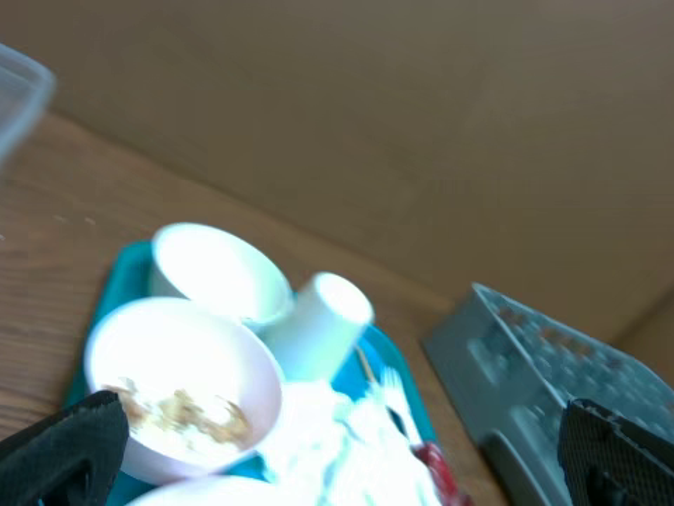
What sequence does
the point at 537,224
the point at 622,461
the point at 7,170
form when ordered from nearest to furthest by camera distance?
1. the point at 622,461
2. the point at 7,170
3. the point at 537,224

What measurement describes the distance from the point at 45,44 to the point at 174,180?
186 mm

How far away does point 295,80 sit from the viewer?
54.8 cm

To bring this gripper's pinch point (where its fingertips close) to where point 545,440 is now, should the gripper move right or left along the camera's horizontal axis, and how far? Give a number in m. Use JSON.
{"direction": "right", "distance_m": 0.198}

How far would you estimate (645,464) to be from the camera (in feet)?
0.226

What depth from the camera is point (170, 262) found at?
14.62 inches

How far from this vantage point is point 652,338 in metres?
0.950

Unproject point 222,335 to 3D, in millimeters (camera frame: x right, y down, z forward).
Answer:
(-80, 57, 320)

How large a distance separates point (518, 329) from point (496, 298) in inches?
3.25

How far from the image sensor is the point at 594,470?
82mm

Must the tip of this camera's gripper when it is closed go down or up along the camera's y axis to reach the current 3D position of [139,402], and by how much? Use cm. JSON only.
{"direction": "down", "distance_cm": 5.4}

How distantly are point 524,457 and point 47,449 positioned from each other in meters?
0.455

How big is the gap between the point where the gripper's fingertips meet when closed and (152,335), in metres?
0.234

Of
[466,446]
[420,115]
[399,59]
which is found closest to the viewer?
[466,446]

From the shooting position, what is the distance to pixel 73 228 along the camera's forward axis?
1.262 ft

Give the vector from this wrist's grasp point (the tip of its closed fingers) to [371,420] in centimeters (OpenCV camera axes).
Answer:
(2.4, 8.6, 23.1)

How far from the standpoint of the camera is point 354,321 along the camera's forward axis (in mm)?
357

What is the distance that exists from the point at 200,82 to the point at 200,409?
386mm

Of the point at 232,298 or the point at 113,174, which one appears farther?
the point at 113,174

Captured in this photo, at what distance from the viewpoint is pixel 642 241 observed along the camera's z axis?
83.9 cm

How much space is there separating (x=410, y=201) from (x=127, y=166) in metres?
0.385

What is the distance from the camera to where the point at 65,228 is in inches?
14.92

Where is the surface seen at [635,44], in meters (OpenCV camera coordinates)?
(0.408, -0.285, 0.612)

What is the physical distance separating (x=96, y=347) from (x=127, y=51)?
380mm

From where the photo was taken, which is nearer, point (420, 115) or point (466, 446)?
point (466, 446)

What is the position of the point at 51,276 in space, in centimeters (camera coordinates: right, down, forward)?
(-20.7, 1.7, 33.2)

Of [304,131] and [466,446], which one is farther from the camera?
[304,131]
